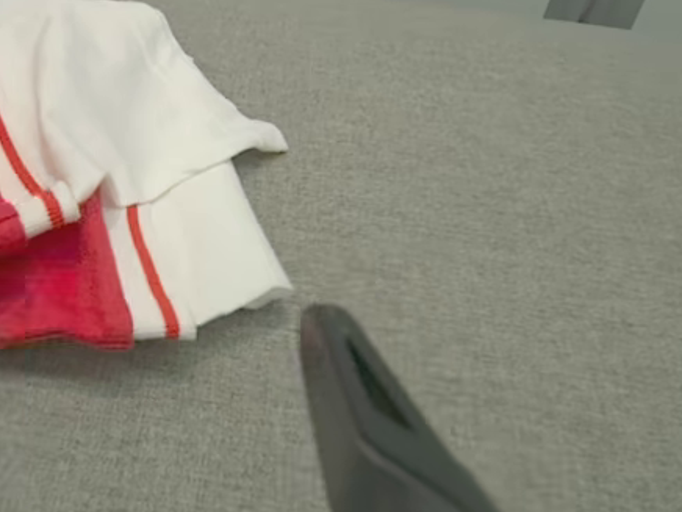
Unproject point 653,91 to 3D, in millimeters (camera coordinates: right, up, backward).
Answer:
(130, 70, -376)

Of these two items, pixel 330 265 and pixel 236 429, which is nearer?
pixel 236 429

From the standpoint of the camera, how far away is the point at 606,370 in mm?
229

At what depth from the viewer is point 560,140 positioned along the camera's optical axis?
0.321m

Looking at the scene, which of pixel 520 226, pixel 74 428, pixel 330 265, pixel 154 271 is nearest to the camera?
pixel 74 428

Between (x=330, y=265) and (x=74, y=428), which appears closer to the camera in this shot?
(x=74, y=428)

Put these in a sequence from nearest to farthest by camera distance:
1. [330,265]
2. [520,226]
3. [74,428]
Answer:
[74,428]
[330,265]
[520,226]

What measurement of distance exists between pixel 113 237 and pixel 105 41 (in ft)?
0.307

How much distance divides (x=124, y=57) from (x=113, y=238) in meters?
0.089

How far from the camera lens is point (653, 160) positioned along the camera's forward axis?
321 mm

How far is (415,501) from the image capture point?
3.14 inches

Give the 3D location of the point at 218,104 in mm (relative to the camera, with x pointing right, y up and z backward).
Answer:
(-44, 55, -280)

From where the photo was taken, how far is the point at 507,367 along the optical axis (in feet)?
0.729

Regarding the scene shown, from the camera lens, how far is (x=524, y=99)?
345 millimetres

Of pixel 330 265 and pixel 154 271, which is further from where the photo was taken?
pixel 330 265

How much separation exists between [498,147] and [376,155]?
48 millimetres

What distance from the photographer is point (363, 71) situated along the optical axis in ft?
1.124

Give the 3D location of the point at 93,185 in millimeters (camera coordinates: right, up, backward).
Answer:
(-64, 19, -195)

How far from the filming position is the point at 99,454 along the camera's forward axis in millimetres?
173

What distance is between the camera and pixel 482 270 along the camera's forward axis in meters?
0.250

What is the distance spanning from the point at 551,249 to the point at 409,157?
0.059 m

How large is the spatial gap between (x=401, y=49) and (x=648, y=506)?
0.233m

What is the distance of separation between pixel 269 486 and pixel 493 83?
0.226m
